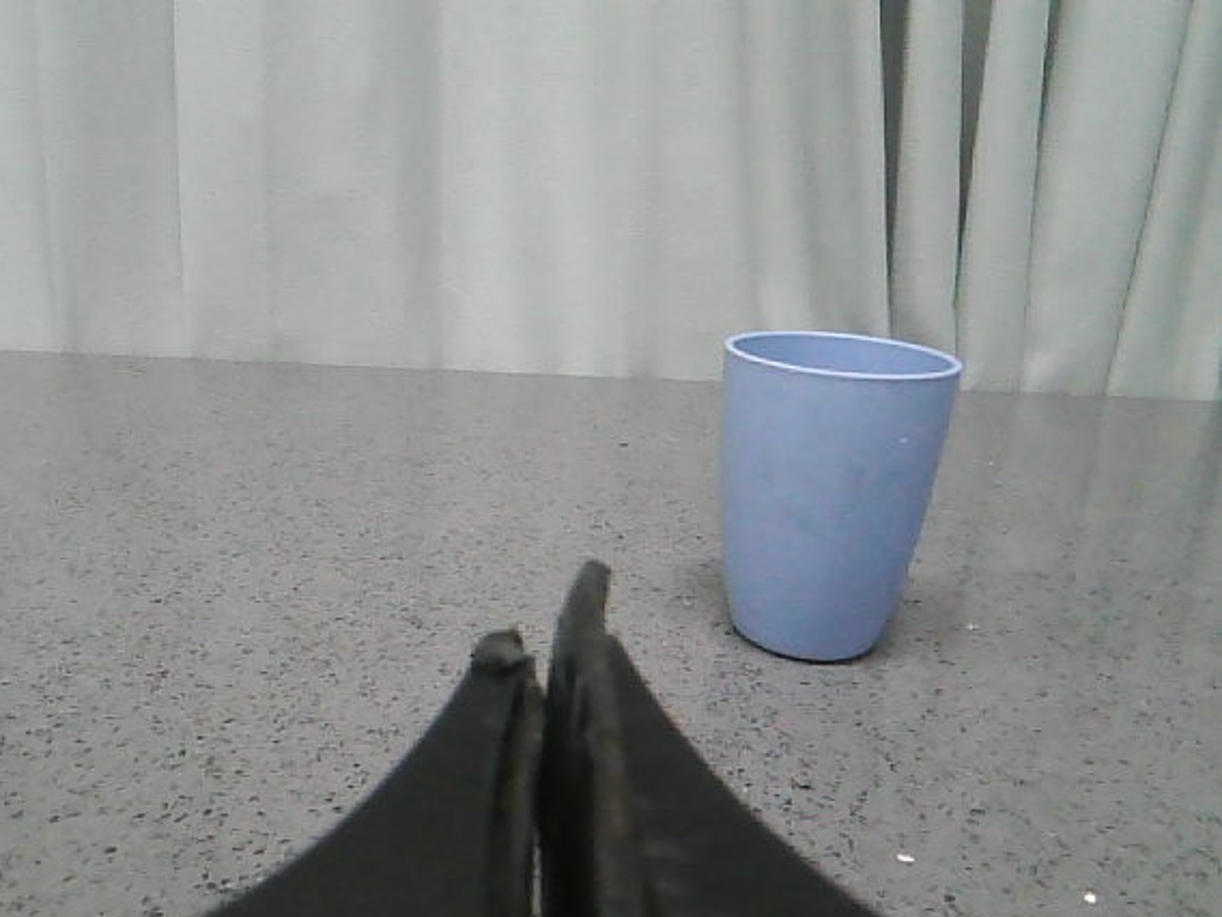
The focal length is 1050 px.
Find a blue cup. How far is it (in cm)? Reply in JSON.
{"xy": [833, 418], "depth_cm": 33.2}
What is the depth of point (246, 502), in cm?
49.9
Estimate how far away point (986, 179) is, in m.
0.78
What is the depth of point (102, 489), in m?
0.51
